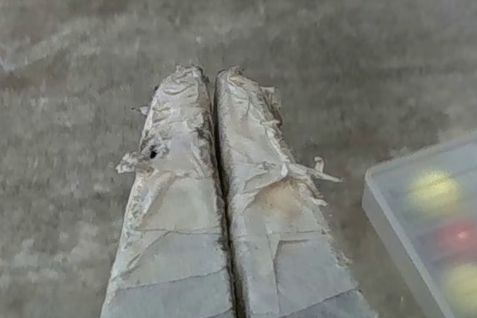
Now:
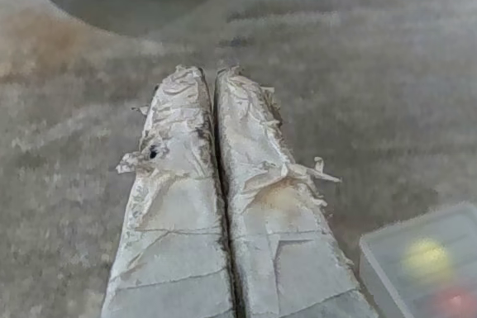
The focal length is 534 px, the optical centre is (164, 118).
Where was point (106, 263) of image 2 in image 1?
[98, 194]
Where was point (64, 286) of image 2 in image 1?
[56, 218]
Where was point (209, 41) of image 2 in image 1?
out of view
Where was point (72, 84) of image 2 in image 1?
out of view
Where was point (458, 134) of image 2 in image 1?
[474, 50]
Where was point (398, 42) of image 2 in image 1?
out of view
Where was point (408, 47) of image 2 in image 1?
out of view
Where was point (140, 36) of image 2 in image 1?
out of view
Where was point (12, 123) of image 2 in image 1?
out of view
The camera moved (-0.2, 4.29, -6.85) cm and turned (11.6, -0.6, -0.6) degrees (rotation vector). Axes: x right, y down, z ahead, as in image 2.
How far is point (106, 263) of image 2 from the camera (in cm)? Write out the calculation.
Match in image 1: (98, 194)
Lens distortion: small
With the camera's turn undone = (98, 194) rotated by (-11.6, 0.6, 0.6) degrees = (99, 308)
Parallax in y = 308 - 263 = 45 px
Pixels from centre = 308 - 118 = 190 px
Depth = (focal length * move down - pixels from centre * move ahead) / parallax = (534 * 4.29 - 190 * (-6.85)) / 45 = (2290.86 - (-1301.5)) / 45 = 3592.36 / 45 = 79.8 cm
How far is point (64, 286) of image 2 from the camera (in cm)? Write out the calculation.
Match in image 1: (56, 218)
Lens distortion: small
With the camera's turn undone = (56, 218) rotated by (-11.6, 0.6, 0.6) degrees = (54, 334)
Parallax in y = 334 - 286 = 48 px
Pixels from centre = 334 - 118 = 216 px
Depth = (focal length * move down - pixels from centre * move ahead) / parallax = (534 * 4.29 - 216 * (-6.85)) / 48 = (2290.86 - (-1479.6)) / 48 = 3770.46 / 48 = 78.6 cm
